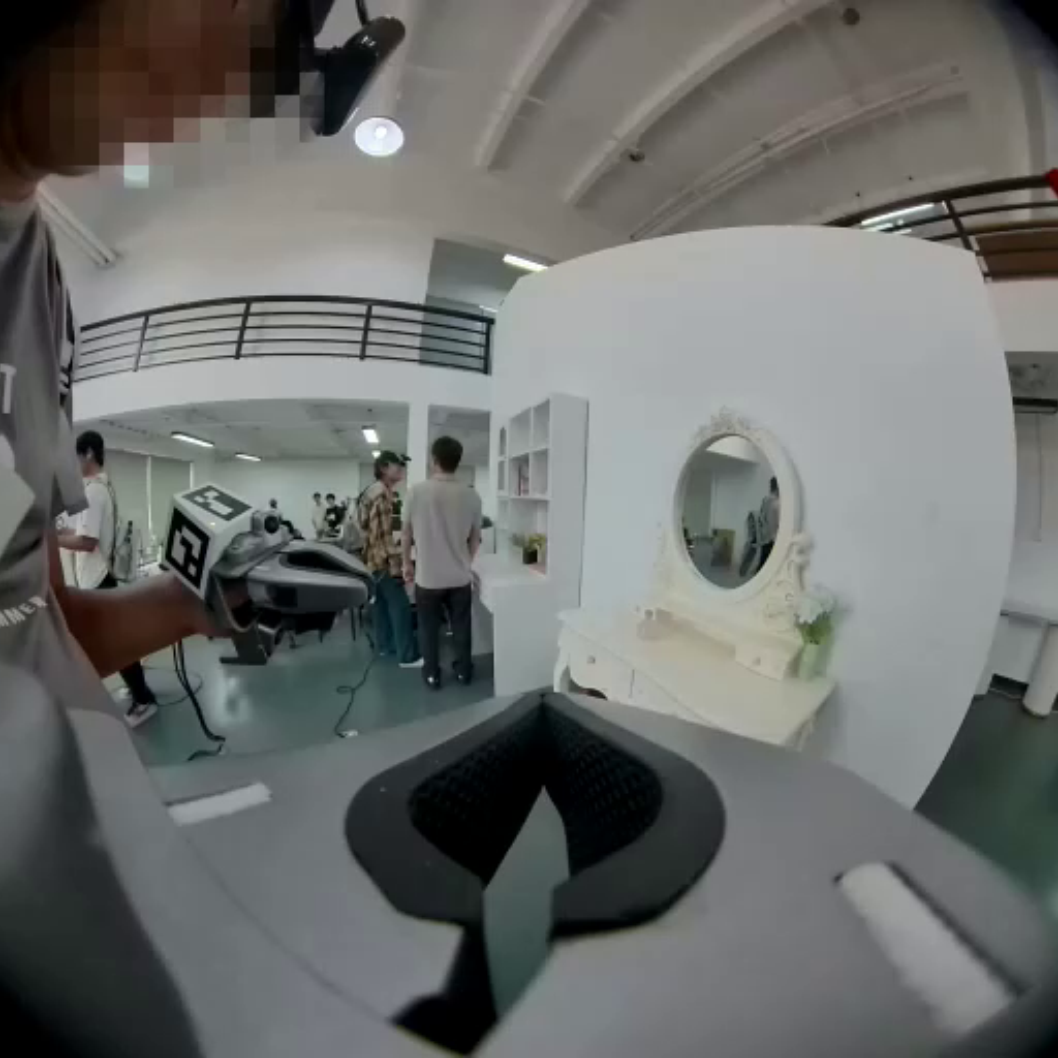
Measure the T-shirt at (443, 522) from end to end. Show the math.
Physical size ≈ 66.3 cm
Edges: (443, 480), (443, 587)
Size in the image = 587 - 480 = 107 px
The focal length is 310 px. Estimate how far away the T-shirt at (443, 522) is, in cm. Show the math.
Distance from the camera = focal length · physical size / size in the image = 310 · 66.3 / 107 = 192.1 cm
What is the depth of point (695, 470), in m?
1.210
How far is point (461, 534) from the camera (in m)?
1.882
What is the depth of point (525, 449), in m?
2.139
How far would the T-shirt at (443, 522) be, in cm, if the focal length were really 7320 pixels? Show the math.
Distance from the camera = focal length · physical size / size in the image = 7320 · 66.3 / 107 = 4535.7 cm
